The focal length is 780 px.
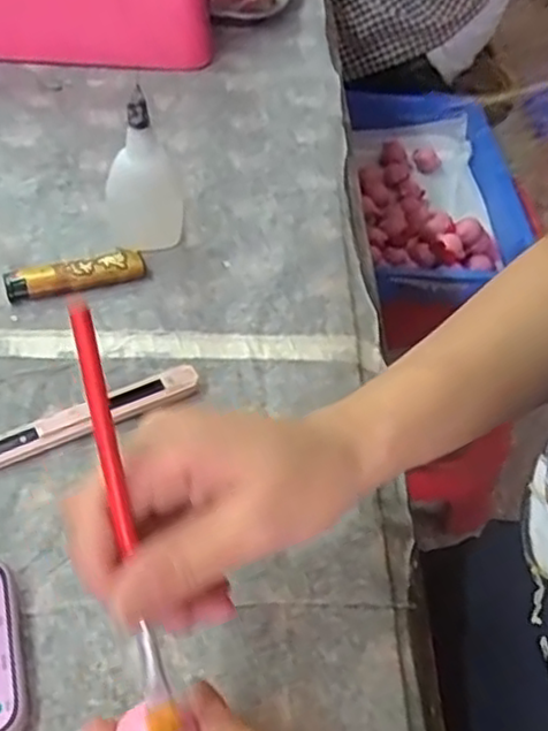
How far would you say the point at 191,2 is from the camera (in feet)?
2.146

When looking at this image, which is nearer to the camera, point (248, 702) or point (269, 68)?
point (248, 702)

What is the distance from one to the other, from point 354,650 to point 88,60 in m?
0.539

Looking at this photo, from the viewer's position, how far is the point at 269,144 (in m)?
0.576

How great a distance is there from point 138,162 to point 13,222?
0.107 meters

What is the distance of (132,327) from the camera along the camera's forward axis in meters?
0.441

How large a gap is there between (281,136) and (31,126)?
183 millimetres

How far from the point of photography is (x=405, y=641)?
333mm

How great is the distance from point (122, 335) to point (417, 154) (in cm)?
77.5

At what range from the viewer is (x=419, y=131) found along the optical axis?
1.119 m

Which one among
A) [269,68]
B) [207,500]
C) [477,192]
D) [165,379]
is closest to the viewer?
[207,500]

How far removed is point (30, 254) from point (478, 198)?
0.743 meters

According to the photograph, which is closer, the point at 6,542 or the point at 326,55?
the point at 6,542

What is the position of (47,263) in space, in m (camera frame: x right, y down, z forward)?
(-0.136, -0.062, 0.469)

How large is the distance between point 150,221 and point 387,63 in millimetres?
738

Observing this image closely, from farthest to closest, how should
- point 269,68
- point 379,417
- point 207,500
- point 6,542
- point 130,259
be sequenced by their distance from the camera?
point 269,68 > point 130,259 > point 6,542 > point 379,417 > point 207,500

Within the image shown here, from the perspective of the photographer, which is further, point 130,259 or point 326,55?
point 326,55

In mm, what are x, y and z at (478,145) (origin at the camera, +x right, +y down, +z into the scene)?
(287, -309, 1121)

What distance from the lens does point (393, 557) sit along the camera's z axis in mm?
366

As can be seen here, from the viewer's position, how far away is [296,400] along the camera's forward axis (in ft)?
1.354

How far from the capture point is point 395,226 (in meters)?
0.959

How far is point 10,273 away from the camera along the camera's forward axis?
45.2 centimetres

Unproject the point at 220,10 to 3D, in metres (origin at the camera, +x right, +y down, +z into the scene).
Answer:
(-0.045, -0.296, 0.662)
